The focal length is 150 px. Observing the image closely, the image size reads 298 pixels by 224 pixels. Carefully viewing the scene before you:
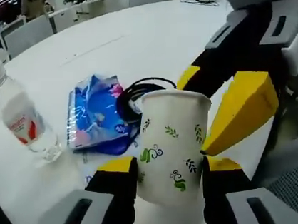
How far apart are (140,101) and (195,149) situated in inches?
7.87

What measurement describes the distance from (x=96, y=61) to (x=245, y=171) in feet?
1.483

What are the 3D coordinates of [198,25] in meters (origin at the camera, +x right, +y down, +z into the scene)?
(0.223, -0.400, 0.589)

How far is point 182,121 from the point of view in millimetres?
93

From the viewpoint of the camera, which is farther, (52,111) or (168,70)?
(168,70)

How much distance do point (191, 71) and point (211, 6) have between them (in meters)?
1.377

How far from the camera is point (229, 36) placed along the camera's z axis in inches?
3.92

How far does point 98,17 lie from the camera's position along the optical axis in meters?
0.903

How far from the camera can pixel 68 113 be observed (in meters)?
0.244

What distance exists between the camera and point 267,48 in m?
0.058

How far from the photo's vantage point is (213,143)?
2.81 inches

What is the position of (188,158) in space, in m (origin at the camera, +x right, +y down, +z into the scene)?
(0.025, 0.031, 0.094)

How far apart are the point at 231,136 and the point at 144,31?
0.594 m

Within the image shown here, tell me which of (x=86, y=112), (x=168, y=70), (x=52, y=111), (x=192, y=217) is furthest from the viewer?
(x=168, y=70)

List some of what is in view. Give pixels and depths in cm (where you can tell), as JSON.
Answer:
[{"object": "coiled black cable", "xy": [140, 92]}, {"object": "water bottle", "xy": [19, 114]}, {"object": "blue packet", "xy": [98, 114], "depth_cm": 23.8}, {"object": "white table", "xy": [137, 28], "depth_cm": 58.8}, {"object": "white paper cup", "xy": [169, 135], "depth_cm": 9.3}]

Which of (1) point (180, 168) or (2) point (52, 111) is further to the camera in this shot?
(2) point (52, 111)

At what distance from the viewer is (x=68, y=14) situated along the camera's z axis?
2262 mm

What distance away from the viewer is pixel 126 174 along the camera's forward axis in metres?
0.090
